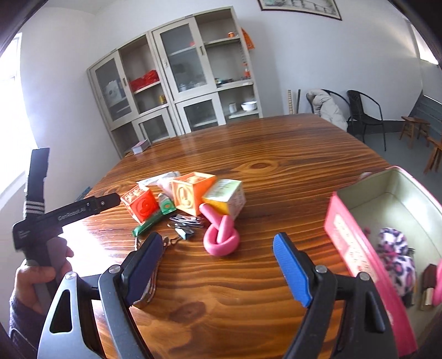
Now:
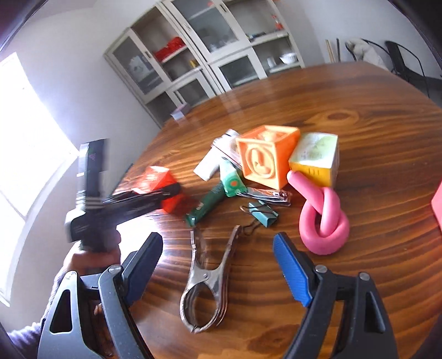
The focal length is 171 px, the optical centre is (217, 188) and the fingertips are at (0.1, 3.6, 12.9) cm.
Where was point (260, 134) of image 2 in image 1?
[188, 178]
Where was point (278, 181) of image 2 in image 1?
[195, 210]
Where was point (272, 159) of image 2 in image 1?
[191, 195]
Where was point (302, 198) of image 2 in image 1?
[209, 222]
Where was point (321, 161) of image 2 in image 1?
[222, 198]
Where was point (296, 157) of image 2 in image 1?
[207, 195]
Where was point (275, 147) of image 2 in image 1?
[192, 187]
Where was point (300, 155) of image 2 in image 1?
[210, 193]
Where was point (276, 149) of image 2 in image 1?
[194, 189]
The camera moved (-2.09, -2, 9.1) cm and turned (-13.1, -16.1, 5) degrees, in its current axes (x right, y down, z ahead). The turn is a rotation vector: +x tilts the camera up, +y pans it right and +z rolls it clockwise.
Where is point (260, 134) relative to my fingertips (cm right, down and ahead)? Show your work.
In image 1: (188, 178)
Lens distortion: too large to triangulate
Depth ≈ 18.1 cm
Right of the camera ≈ 4.9 cm
Down from the camera ≈ -6.1 cm
Offset = (right, down, depth) - fingertips = (4.9, -6.1, 18.1) - (0.1, 3.6, 12.9) = (4.8, -9.7, 5.2) cm
Would the fingertips close on that exact spot? no
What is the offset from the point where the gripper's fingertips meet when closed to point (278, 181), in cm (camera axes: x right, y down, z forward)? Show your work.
In image 1: (195, 210)
Lens distortion: too large to triangulate
Depth ≈ 16.4 cm
Right of the camera ≈ 6.2 cm
Down from the camera ≈ -0.8 cm
Offset = (right, down, depth) - fingertips = (6.2, -0.8, 16.4) - (0.1, 3.6, 12.9) = (6.1, -4.4, 3.5) cm
Would the fingertips close on that exact spot? no
